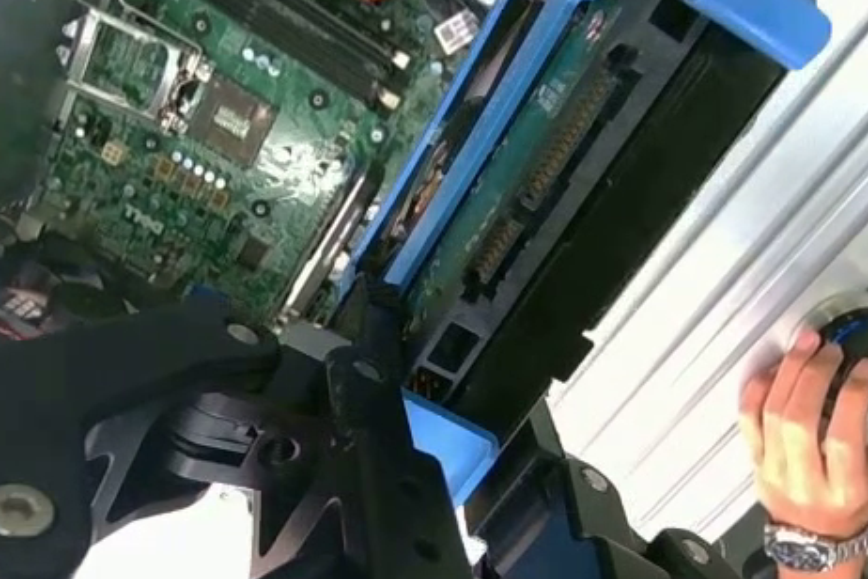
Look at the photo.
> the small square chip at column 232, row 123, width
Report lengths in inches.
Approx. 1.6 in.
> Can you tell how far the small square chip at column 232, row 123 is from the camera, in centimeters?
Approx. 43.8 cm.
